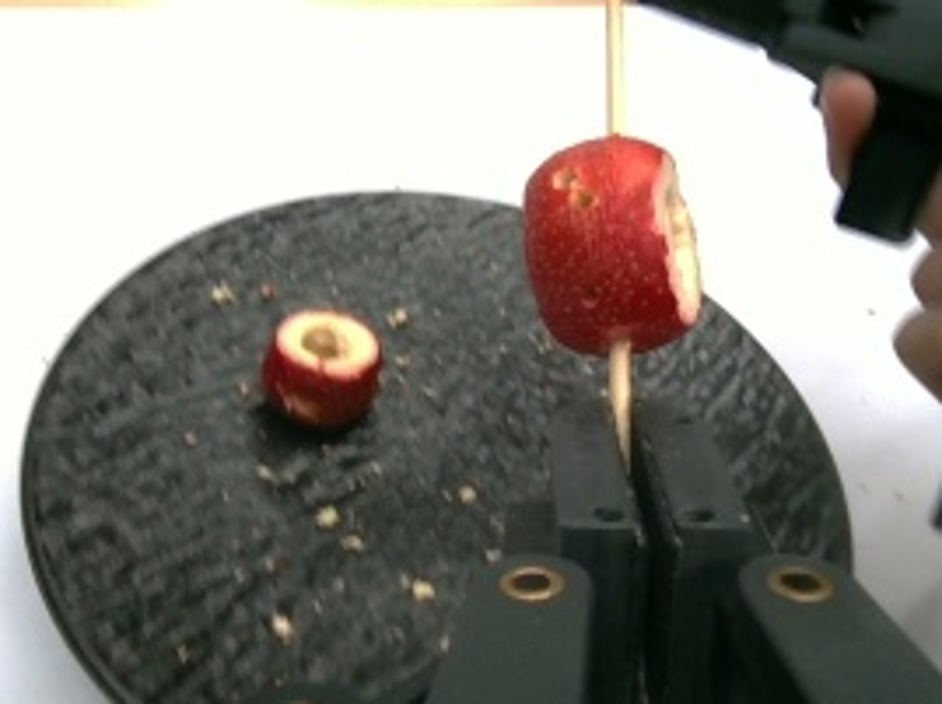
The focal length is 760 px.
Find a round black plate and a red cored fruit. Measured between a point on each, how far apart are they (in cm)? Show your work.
Round black plate: pixel (169, 509), depth ≈ 17.0 cm
Red cored fruit: pixel (611, 246), depth ≈ 8.6 cm
Gap across the image ≈ 10.0 cm
Depth gap = 17.0 − 8.6 = 8.4 cm
Straight-line distance = √(gap across the image² + depth gap²) = √(10.0² + 8.4²) = 13.1 cm
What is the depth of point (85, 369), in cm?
18.2
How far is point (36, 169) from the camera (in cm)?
26.0
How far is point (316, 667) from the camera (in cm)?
15.5
